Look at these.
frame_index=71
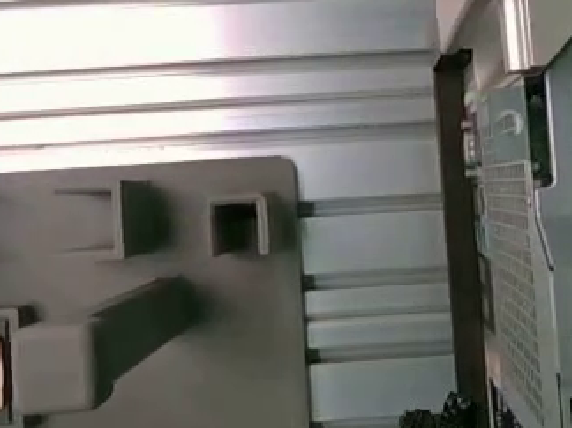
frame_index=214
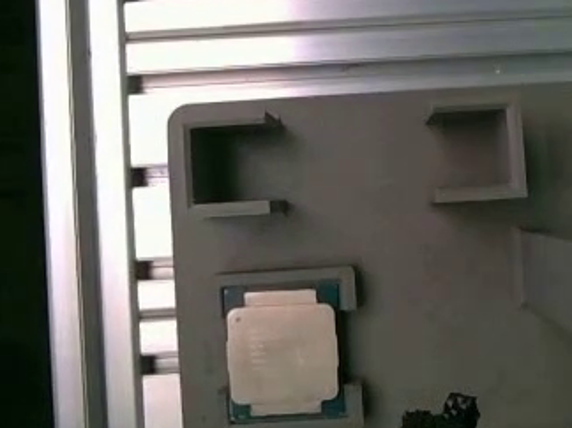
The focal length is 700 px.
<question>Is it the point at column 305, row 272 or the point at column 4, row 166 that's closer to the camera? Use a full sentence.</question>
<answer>Between the point at column 305, row 272 and the point at column 4, row 166, the one more in the foreground is the point at column 305, row 272.</answer>
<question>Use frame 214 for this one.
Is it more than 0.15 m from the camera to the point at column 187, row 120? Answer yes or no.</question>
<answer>Yes</answer>
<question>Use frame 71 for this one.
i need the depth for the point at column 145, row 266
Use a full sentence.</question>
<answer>From the lens, the point at column 145, row 266 is about 0.390 m away.</answer>
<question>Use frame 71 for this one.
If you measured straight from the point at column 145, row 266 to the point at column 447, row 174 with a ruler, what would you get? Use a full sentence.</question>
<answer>The estimated distance from the point at column 447, row 174 to the point at column 145, row 266 is 0.168 m.</answer>
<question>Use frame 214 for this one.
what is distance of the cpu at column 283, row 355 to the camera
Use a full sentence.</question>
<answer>The photo places the cpu at column 283, row 355 at a depth of 0.283 m.</answer>
